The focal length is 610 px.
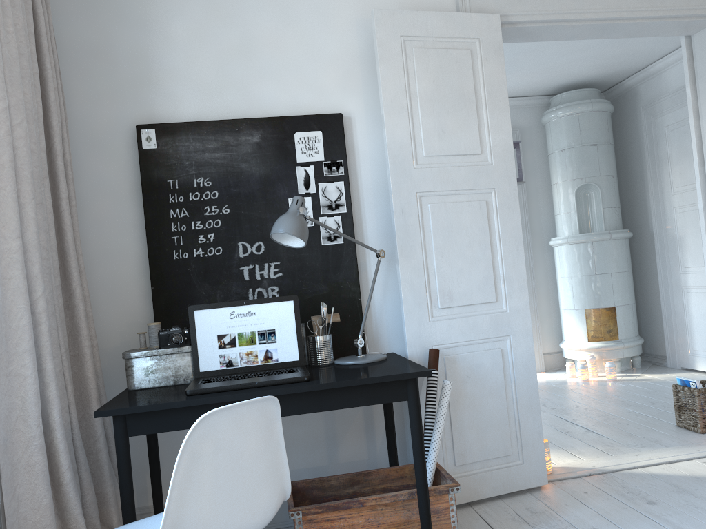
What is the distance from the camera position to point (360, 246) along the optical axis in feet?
9.71

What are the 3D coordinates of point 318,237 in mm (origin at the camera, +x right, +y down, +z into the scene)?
(-164, -178, 2873)

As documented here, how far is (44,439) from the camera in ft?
6.85

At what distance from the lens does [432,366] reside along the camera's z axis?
2.75 meters

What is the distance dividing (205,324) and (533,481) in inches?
68.9

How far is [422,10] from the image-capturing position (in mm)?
3037

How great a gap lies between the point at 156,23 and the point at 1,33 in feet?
2.96

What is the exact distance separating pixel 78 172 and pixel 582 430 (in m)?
3.32

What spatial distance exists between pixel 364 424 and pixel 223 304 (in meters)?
0.95

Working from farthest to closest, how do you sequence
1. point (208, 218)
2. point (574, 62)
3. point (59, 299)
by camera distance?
point (574, 62)
point (208, 218)
point (59, 299)

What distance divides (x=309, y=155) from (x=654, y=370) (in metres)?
4.41

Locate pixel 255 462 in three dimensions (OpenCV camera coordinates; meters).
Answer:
(-0.26, 0.50, 1.65)

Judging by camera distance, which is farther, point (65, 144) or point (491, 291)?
point (491, 291)

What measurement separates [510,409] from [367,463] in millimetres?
740

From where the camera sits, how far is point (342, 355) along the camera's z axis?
113 inches

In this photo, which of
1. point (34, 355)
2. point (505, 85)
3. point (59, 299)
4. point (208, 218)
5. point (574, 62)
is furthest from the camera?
point (574, 62)

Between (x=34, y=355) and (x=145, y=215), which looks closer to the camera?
(x=34, y=355)

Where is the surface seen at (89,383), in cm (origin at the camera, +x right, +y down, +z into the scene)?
(-106, 43, 245)

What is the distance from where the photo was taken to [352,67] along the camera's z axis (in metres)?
2.98

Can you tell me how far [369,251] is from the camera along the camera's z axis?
2.97 meters

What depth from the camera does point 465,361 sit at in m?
2.88

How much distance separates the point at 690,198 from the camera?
17.4 ft
